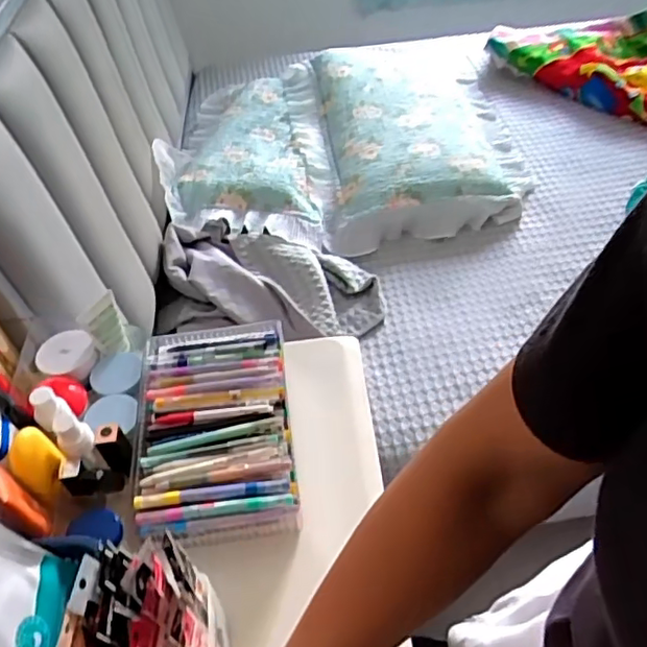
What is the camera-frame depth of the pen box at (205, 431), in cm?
68.7
